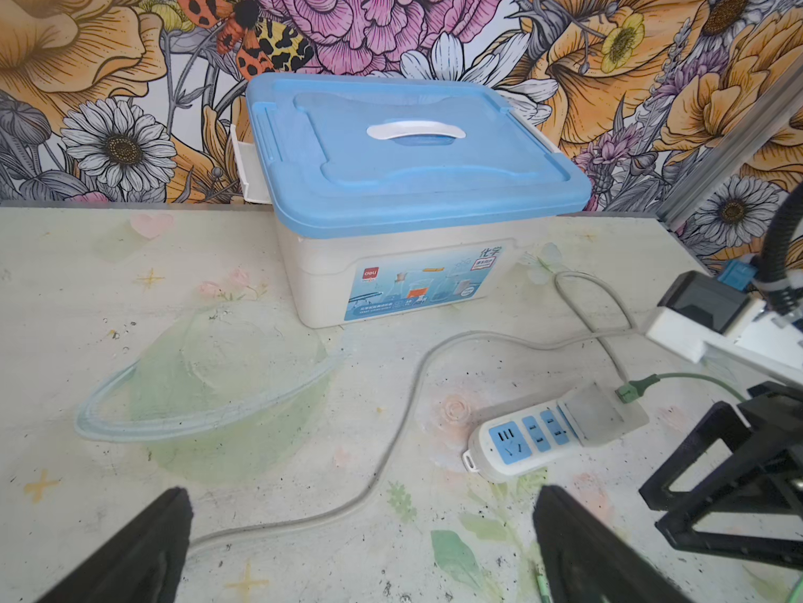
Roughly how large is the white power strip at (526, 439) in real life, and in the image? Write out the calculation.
Physical size ≈ 15.8 cm
Edge pixels: (464, 463), (623, 403)
Size in pixels = √((623 − 464)² + (463 − 403)²) = 170 px
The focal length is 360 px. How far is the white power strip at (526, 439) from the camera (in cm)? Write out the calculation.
Depth = focal length × physical size ÷ size in pixels = 360 × 15.8 ÷ 170 = 33.5 cm
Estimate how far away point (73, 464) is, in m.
0.301
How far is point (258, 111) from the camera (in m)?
0.353
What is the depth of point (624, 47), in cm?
51.6
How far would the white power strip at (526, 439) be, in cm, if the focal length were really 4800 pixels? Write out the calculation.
Depth = focal length × physical size ÷ size in pixels = 4800 × 15.8 ÷ 170 = 446.1 cm
